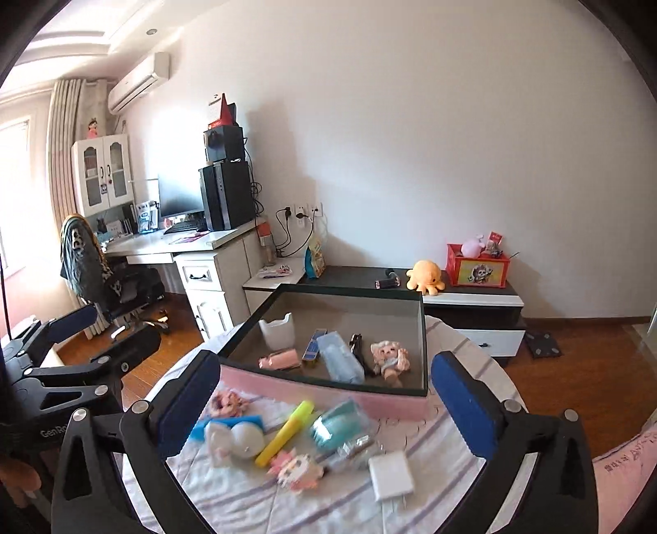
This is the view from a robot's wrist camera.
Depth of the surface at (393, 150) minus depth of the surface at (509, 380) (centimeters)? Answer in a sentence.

The range offset of the surface at (393, 150) beyond the surface at (509, 380) is 92 centimetres.

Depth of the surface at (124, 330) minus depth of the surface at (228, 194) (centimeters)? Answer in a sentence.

The range offset of the surface at (124, 330) beyond the surface at (228, 194) is 33 centimetres.

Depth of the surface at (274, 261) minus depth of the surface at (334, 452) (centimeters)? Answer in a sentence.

The range offset of the surface at (274, 261) beyond the surface at (334, 452) is 131 centimetres.

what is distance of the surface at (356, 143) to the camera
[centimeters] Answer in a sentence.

The surface at (356, 143) is at a depth of 124 centimetres.

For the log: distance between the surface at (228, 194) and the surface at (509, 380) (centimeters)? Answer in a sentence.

The 3D distance between the surface at (228, 194) and the surface at (509, 380) comes to 136 centimetres.

